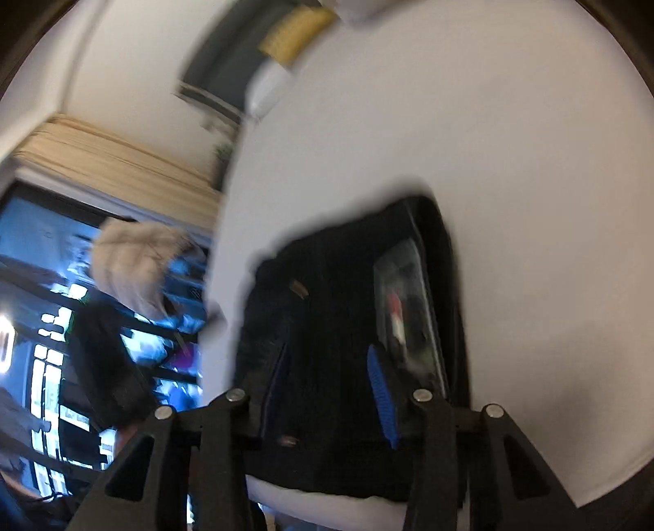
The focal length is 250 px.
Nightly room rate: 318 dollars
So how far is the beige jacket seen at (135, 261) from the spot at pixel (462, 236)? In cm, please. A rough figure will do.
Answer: 131 centimetres
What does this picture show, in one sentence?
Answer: It shows my black gripper over a dark fabric item on a white bed, in a room with a window on the left.
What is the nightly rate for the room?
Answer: The nightly rate is 318 dollars.
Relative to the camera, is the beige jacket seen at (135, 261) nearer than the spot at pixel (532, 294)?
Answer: nope
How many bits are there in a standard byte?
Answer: Eight bits
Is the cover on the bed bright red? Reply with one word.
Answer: No
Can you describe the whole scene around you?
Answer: I'm looking down at a bed with a white cover, and a dark fabric item with a clear plastic pouch lies on it in front of my gripper. At the far end of the bed there are pillows, one of them yellow. To the left, a blurry beige puffy item and some dark shapes stand in front of a window with bright lights.
